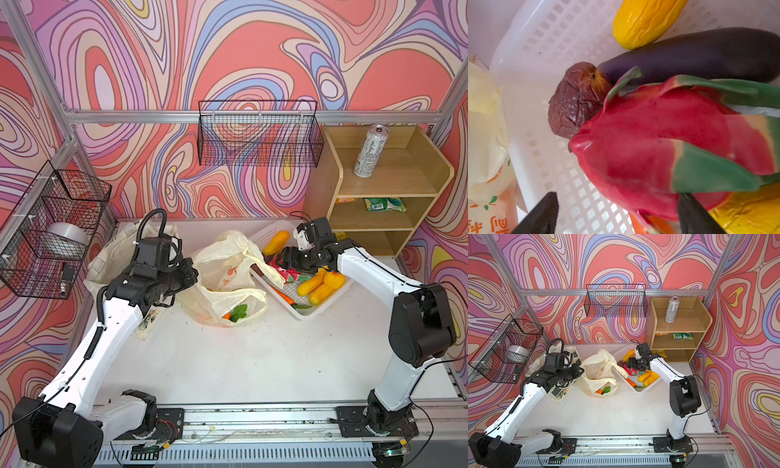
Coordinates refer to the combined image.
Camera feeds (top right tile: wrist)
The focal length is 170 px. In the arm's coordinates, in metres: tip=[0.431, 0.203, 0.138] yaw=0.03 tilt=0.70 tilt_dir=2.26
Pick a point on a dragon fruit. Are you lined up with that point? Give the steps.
Dragon fruit: at (647, 140)
Going straight down, the gripper lands at: (617, 199)
Offset right in the picture ≈ 0.017 m
Offset up in the picture ≈ 0.031 m
Picture right, in the arm's axes = (cos(yaw), sin(yaw)) = (cos(0.03), sin(0.03)) = (1.000, 0.030)
Picture up, in the arm's axes = (-sin(yaw), cos(yaw)) = (-0.030, 1.000)
Move = offset right × picture right + offset up × picture up = 0.017 × (1.000, 0.030) + 0.031 × (-0.030, 1.000) = (0.016, 0.032) m
Goal = tip + move = (0.431, 0.203) + (0.016, 0.032) = (0.447, 0.235) m
Length of the move = √(0.016² + 0.032²) = 0.036 m
Lined up (within 0.02 m)? 0.036 ≥ 0.02, so no
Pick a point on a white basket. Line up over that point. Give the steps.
White basket: at (546, 28)
Going straight down, the gripper lands at: (617, 199)
Offset right in the picture ≈ -0.101 m
Offset up in the picture ≈ 0.129 m
Picture right, in the arm's axes = (cos(yaw), sin(yaw)) = (cos(0.03), sin(0.03)) = (1.000, 0.030)
Picture up, in the arm's axes = (-sin(yaw), cos(yaw)) = (-0.030, 1.000)
Move = offset right × picture right + offset up × picture up = -0.101 × (1.000, 0.030) + 0.129 × (-0.030, 1.000) = (-0.105, 0.126) m
Goal = tip + move = (0.431, 0.203) + (-0.105, 0.126) = (0.326, 0.329) m
Length of the move = √((-0.105)² + 0.126²) = 0.164 m
Already lined up (within 0.02 m)? 0.164 ≥ 0.02, so no
